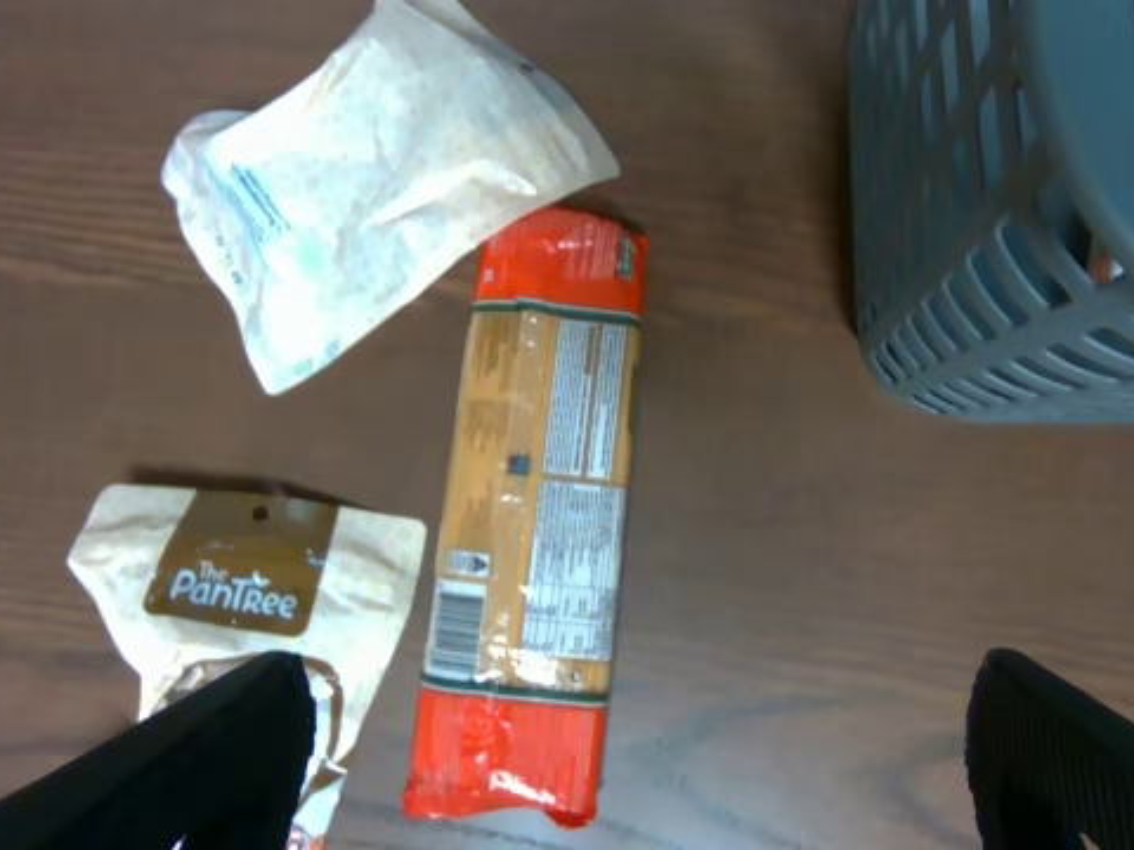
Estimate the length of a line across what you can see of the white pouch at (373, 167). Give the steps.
Actual size ≈ 20.2 cm
Opposite edges: (208, 276), (532, 63)
Apparent size = √((532 − 208)² + (276 − 63)²) = 388 px
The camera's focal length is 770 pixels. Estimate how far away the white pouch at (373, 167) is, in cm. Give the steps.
Depth = focal length × actual size ÷ apparent size = 770 × 20.2 ÷ 388 = 40.1 cm
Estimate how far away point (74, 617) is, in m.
0.381
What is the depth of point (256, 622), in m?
0.345
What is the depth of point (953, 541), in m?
0.383
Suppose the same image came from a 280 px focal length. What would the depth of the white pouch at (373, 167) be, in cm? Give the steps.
Depth = focal length × actual size ÷ apparent size = 280 × 20.2 ÷ 388 = 14.6 cm
